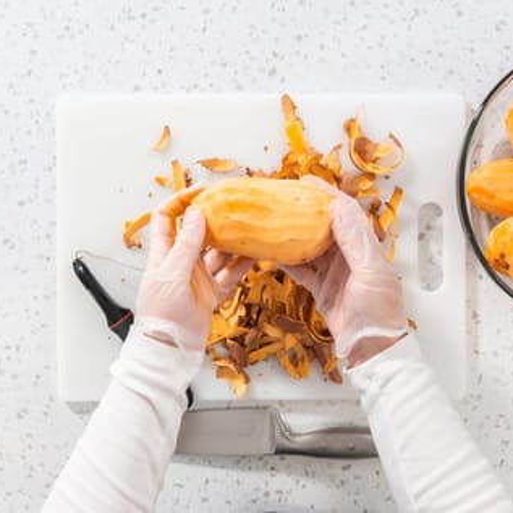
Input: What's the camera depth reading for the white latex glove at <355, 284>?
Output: 100.3 cm.
